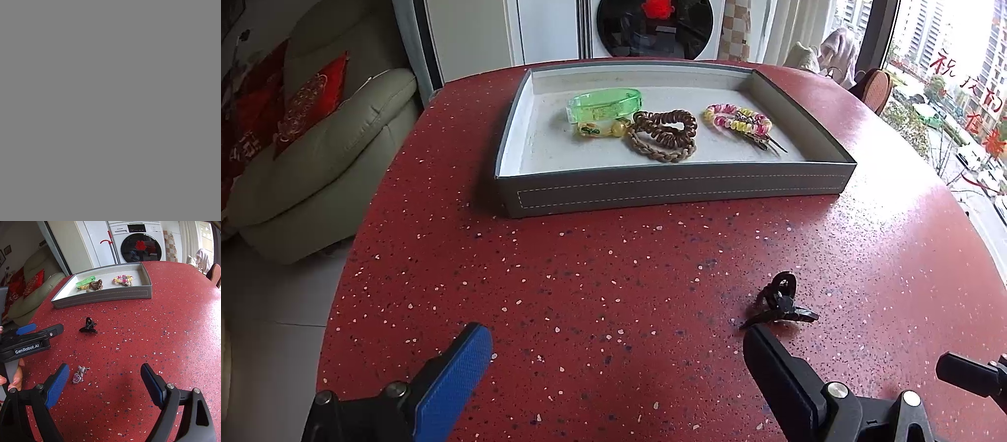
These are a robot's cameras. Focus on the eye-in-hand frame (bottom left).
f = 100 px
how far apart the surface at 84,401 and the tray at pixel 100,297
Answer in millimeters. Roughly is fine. Around 228 mm.
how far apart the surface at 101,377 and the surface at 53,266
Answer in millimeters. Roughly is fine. Around 1553 mm.
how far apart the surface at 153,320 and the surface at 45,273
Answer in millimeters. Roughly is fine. Around 1598 mm.
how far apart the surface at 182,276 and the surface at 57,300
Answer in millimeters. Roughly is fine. Around 446 mm.
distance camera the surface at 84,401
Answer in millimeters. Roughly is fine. Roughly 129 mm.
